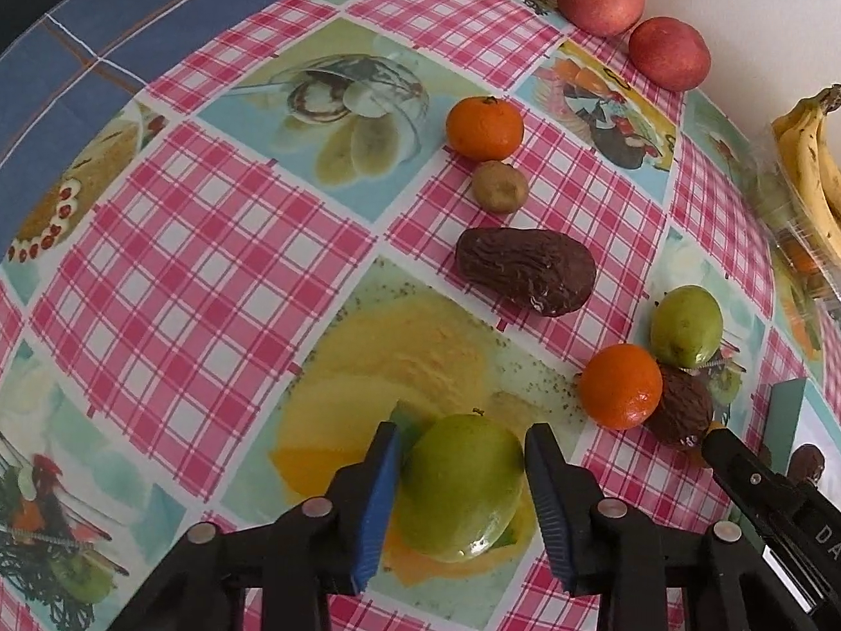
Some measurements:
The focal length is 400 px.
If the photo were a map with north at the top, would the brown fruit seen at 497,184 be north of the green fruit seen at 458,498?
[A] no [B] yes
B
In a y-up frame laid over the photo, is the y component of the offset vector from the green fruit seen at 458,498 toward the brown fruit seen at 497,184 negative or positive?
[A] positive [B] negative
A
